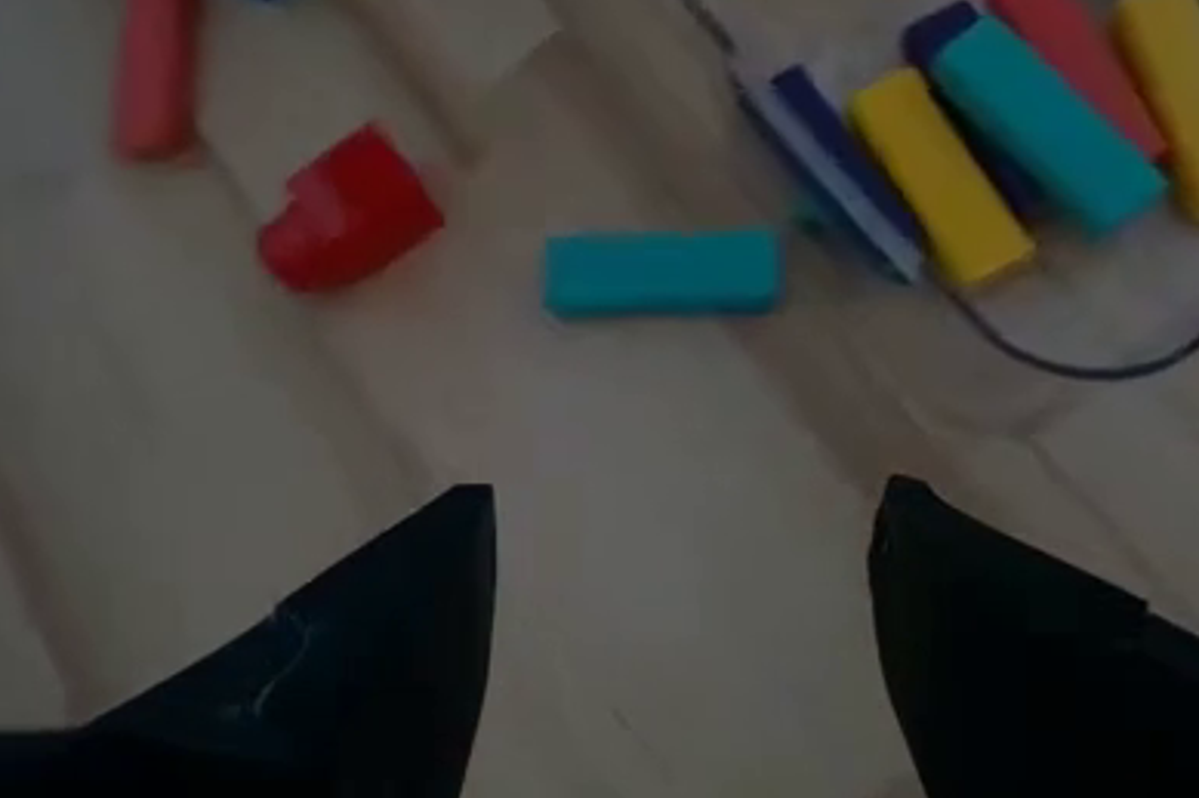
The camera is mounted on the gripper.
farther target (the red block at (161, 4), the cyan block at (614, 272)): The red block.
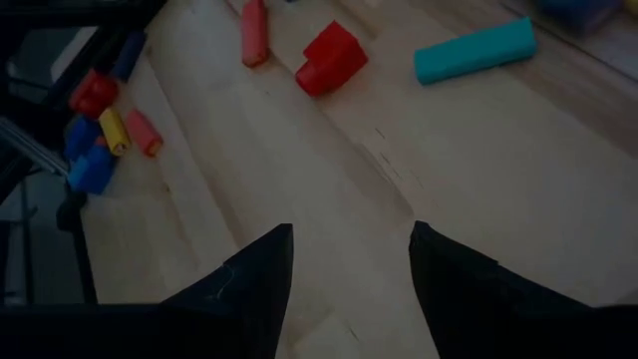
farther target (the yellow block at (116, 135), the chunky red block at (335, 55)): The yellow block.
